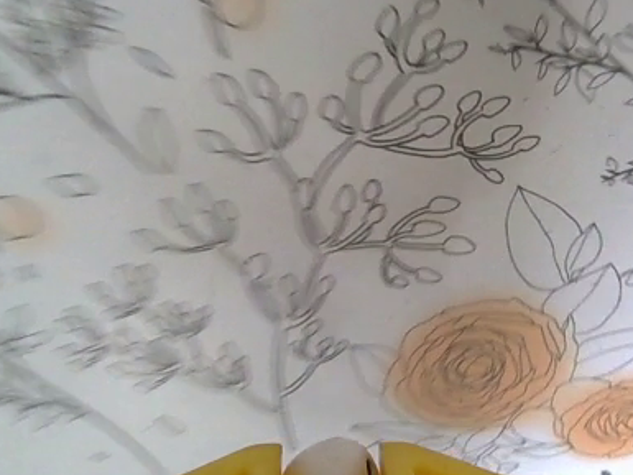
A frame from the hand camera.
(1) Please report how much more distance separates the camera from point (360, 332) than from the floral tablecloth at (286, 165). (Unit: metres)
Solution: 0.022
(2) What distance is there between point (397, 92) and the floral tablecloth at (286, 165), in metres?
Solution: 0.022
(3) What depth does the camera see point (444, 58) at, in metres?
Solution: 0.099
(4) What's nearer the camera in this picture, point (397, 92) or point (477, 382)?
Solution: point (397, 92)
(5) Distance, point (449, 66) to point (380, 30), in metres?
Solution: 0.013
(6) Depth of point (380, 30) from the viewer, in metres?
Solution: 0.096
